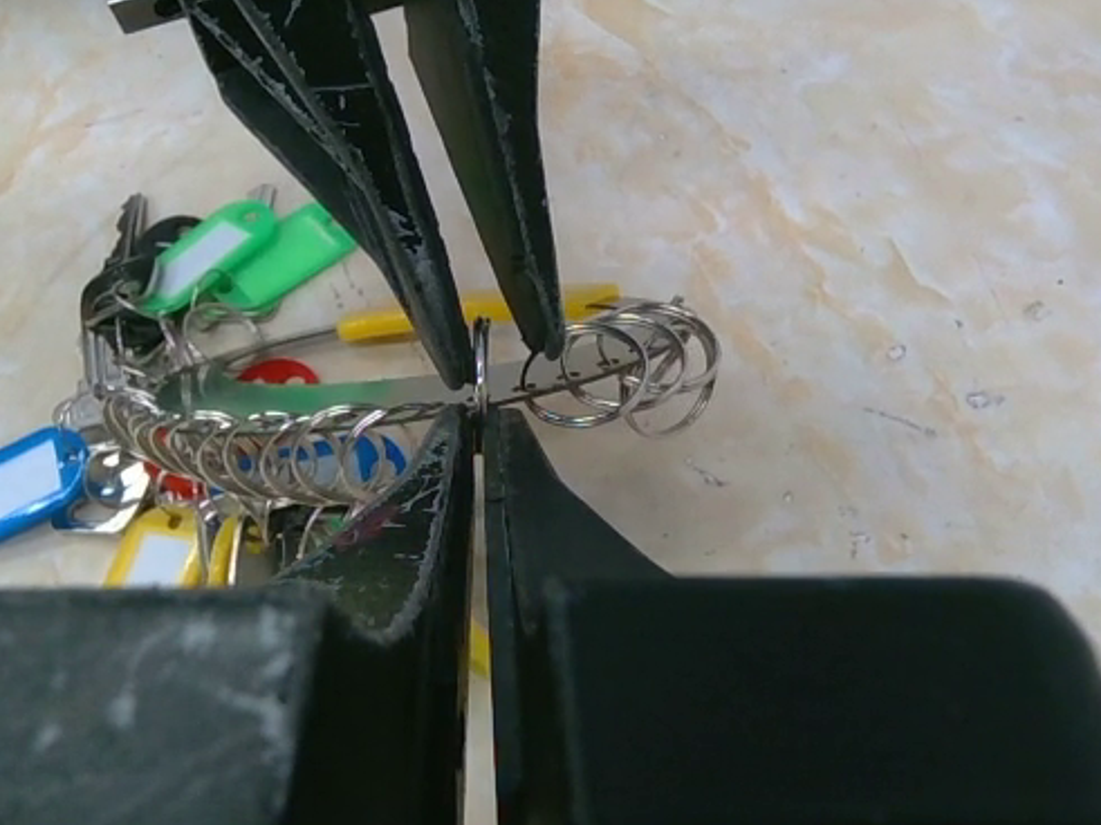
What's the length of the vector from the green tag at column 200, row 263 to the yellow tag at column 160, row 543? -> 8.2 centimetres
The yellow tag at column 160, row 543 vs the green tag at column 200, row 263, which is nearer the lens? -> the yellow tag
